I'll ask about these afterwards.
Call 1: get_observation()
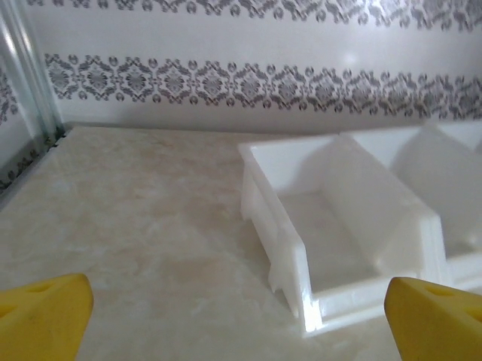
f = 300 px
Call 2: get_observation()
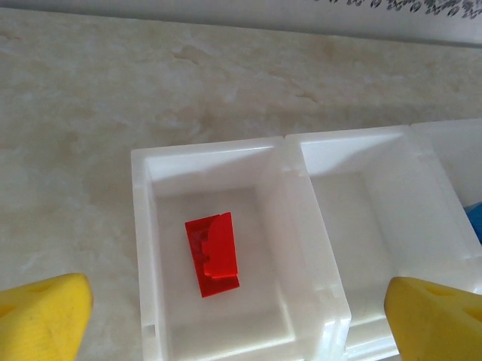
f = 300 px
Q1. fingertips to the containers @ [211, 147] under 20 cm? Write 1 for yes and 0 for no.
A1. 1

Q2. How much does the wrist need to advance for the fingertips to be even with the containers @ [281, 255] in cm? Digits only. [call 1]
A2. 11.1

